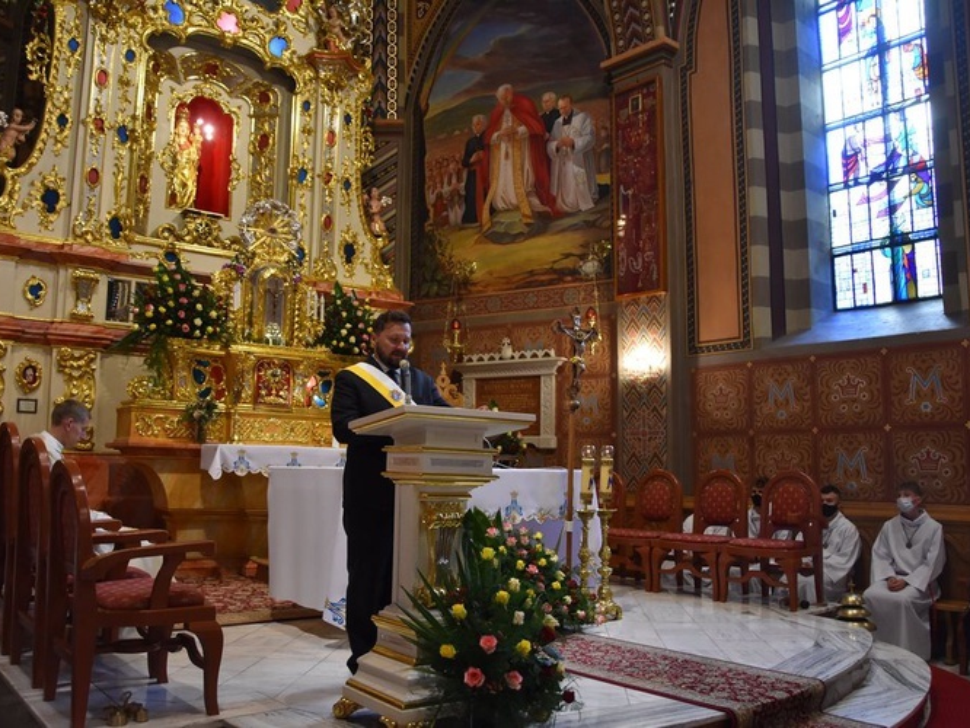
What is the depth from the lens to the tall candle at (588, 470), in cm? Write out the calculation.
Edge pixels: (589, 444), (587, 494)
Physical size across the line of sight ≈ 33.8 cm
Size in pixels = √((589 − 587)² + (494 − 444)²) = 50 px
Focal length ≈ 880 px
Distance = focal length × physical size / size in pixels = 880 × 33.8 / 50 = 594.9 cm
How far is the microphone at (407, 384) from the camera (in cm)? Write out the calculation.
Edge pixels: (404, 359), (408, 405)
Physical size across the line of sight ≈ 20.8 cm
Size in pixels = √((408 − 404)² + (405 − 359)²) = 46 px
Distance = focal length × physical size / size in pixels = 880 × 20.8 / 46 = 397.9 cm
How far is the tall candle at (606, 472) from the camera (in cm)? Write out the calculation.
Edge pixels: (607, 444), (604, 498)
Physical size across the line of sight ≈ 37.4 cm
Size in pixels = √((607 − 604)² + (498 − 444)²) = 54 px
Distance = focal length × physical size / size in pixels = 880 × 37.4 / 54 = 609.5 cm
